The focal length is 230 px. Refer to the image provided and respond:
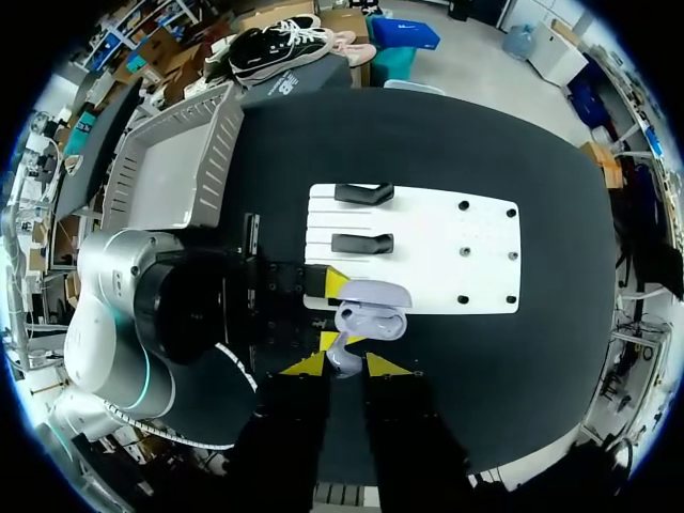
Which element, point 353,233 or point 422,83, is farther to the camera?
point 422,83

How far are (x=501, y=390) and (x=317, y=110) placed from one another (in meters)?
0.534

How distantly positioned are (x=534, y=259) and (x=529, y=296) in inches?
2.27

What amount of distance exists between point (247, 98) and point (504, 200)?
0.646 meters

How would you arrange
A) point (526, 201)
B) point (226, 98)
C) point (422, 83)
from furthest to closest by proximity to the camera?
point (422, 83) → point (526, 201) → point (226, 98)

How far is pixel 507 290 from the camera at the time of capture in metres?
0.253

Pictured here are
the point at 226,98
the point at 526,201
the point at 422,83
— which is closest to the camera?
the point at 226,98

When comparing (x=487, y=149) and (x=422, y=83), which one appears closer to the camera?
(x=487, y=149)

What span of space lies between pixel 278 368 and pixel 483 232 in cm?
33.8

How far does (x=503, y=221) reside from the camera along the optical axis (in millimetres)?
254

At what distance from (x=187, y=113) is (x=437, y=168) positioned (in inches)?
17.85

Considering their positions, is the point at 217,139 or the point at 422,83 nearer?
the point at 217,139

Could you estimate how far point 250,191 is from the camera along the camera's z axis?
296mm

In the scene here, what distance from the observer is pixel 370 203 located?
0.260m

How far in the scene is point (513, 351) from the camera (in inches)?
10.11

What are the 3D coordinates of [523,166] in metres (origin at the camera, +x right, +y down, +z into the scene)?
(0.290, -0.168, 0.257)

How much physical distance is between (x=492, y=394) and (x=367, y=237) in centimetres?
31.2

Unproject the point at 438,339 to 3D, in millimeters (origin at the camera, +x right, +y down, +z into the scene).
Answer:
(121, 93, 268)

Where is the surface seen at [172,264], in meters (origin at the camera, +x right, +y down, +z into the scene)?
(-0.110, -0.002, 0.111)

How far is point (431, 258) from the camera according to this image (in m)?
0.264

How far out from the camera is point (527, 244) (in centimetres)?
25.6

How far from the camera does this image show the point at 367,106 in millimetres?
284

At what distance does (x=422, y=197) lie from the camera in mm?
266
